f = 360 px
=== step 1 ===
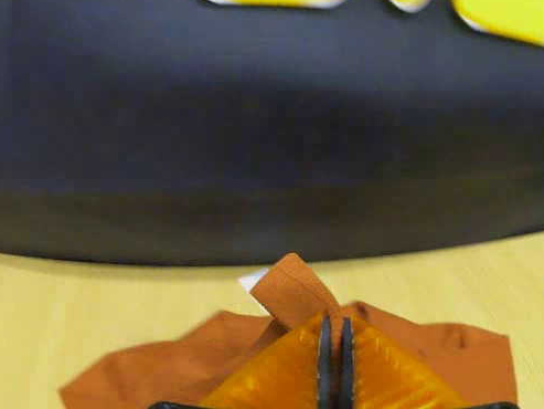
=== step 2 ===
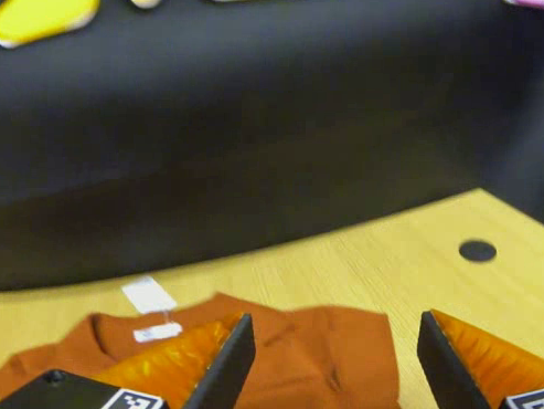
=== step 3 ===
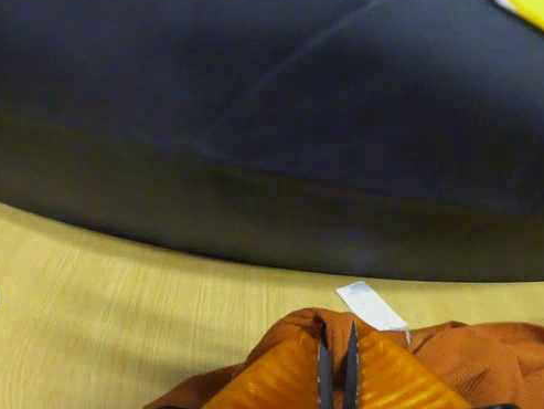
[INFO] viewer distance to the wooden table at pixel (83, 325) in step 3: 0.296 m
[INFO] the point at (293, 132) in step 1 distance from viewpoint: 0.294 m
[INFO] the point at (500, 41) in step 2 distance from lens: 0.336 m
